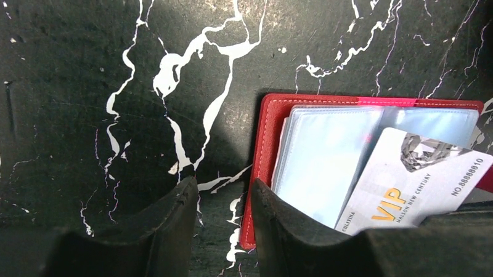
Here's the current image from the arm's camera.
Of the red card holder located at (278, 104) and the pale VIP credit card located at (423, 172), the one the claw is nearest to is the red card holder.
